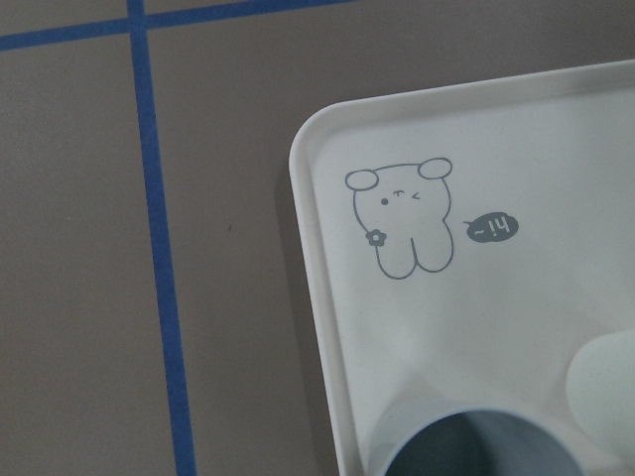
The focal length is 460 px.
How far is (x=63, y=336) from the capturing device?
0.789ft

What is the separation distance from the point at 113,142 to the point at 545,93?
24.7 centimetres

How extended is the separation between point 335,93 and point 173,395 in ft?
0.611

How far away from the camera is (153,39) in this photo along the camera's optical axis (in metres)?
0.270

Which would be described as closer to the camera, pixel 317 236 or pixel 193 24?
pixel 317 236

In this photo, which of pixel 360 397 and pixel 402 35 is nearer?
pixel 360 397

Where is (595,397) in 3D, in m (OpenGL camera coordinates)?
(0.133, -0.075, -0.220)

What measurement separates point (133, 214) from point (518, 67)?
9.24 inches

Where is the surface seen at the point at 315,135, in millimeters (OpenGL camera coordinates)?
(-2, 58, -255)

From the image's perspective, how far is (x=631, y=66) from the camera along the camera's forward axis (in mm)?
263

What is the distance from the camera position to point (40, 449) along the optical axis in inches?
9.09

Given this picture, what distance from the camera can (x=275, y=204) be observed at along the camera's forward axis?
9.99 inches

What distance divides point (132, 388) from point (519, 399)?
198 mm

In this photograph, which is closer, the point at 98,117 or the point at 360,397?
the point at 360,397

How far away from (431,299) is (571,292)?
75 millimetres

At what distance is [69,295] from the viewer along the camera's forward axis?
24.4 centimetres

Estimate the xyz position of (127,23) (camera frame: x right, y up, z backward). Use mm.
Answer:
(-112, 128, -271)

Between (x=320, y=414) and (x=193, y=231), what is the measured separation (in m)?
0.117

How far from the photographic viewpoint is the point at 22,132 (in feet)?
0.851

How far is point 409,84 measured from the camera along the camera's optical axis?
26.6 cm

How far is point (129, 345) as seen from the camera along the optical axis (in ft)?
0.788
